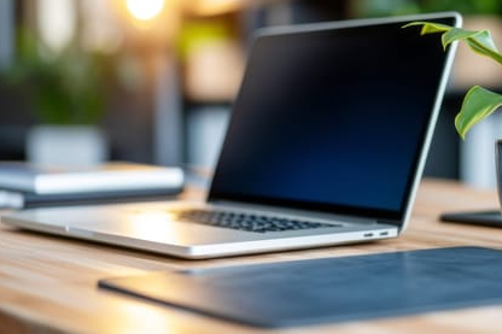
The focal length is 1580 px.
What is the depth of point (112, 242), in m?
1.070
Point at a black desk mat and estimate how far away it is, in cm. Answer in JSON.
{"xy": [379, 286], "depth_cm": 88.9}
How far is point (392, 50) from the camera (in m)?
1.181
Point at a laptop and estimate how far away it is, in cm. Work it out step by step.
Pixel: (298, 150)
Opposite edges: (16, 226), (450, 63)
Apparent size = sqrt((450 - 16)^2 + (226 - 63)^2) = 464 px
Physical size ≈ 35.0 cm
Depth = focal length * physical size / apparent size = 1580 * 35.0 / 464 = 119.2 cm
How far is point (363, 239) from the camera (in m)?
1.080
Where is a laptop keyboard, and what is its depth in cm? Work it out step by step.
Pixel: (246, 221)
Opposite edges: (176, 215), (334, 226)
Apparent size = sqrt((334 - 176)^2 + (226 - 215)^2) = 158 px
Physical size ≈ 11.4 cm
Depth = focal length * physical size / apparent size = 1580 * 11.4 / 158 = 114.0 cm
